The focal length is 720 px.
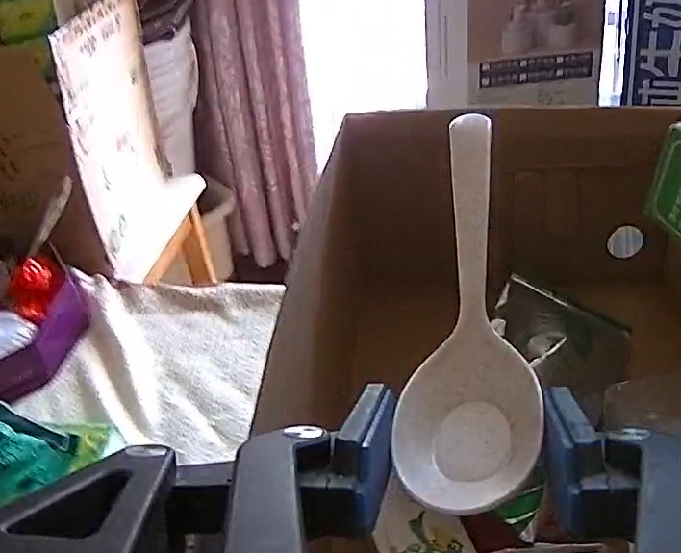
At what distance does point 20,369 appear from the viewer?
0.843 meters

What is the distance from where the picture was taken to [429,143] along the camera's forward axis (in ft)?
1.370

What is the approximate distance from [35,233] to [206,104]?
74.1cm

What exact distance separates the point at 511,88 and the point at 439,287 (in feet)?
0.730

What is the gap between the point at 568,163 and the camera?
41.2 centimetres

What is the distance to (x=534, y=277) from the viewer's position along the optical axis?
46.4 centimetres

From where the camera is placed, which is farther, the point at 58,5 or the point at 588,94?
the point at 58,5

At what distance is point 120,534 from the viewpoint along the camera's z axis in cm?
7.6

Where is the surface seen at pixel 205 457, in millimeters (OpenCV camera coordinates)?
(-150, 194, 753)

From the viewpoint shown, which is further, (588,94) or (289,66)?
(289,66)

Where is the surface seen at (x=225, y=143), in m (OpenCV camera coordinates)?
(-0.283, -0.315, 1.705)

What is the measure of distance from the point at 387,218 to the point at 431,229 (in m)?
0.029

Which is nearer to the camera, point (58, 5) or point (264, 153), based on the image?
point (58, 5)

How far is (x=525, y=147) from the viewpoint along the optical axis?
410 millimetres

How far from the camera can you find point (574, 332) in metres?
0.363

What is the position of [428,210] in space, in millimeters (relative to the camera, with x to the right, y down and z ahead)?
(54, -41, 444)

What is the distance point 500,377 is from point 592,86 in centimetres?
52.4

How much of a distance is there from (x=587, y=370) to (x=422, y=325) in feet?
0.420

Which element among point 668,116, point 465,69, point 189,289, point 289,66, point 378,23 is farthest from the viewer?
point 378,23

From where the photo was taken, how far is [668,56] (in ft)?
1.896

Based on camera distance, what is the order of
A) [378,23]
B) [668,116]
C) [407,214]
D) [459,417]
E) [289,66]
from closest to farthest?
[459,417], [668,116], [407,214], [289,66], [378,23]

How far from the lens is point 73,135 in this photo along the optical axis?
1002 mm

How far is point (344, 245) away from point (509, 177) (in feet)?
0.354
